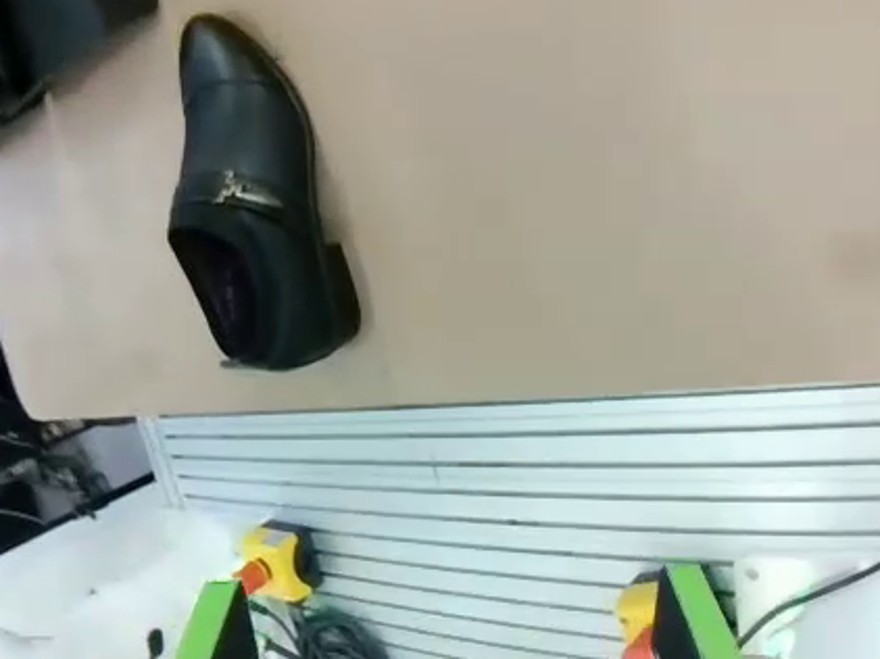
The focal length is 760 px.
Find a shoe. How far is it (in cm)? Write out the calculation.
Location: (272, 286)
Opposite edges: (172, 212), (313, 174)
Apparent size = √((313 − 172)² + (212 − 174)²) = 146 px
Actual size ≈ 10.0 cm
Depth = focal length × actual size ÷ apparent size = 760 × 10.0 ÷ 146 = 52.1 cm
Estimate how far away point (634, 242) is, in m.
0.41
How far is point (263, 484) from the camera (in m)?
0.91
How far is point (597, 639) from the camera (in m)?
0.70
